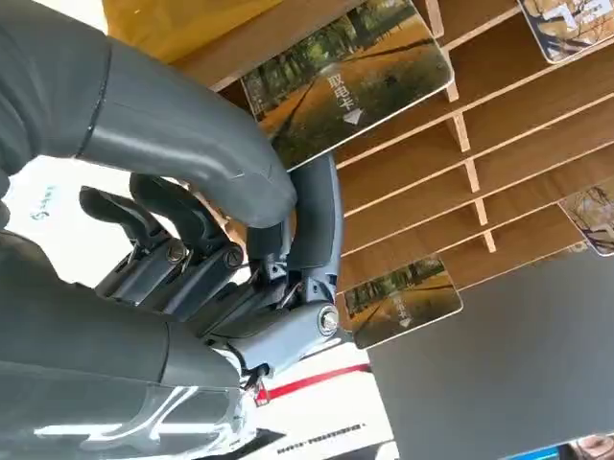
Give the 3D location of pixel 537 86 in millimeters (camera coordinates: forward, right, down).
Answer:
(166, 92, -57)

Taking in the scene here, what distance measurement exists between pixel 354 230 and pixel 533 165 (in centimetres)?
8.5

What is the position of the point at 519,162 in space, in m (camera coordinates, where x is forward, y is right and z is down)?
(0.185, 0.094, -0.030)

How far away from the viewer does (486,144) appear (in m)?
0.169

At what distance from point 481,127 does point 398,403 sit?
0.784 ft

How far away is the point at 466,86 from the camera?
0.495 feet

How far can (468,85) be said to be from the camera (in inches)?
5.93

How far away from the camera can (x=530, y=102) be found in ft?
0.546

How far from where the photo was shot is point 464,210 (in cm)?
21.2

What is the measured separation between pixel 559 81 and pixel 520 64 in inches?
1.20

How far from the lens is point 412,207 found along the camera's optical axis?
199mm

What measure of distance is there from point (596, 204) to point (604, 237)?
0.058ft

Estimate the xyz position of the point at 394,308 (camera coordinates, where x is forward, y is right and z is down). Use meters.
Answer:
(0.209, 0.044, 0.039)

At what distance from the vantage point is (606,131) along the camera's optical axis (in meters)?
0.176

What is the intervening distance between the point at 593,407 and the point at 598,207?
173mm

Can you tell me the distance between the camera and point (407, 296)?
20.8 centimetres

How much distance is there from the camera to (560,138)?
0.596 ft
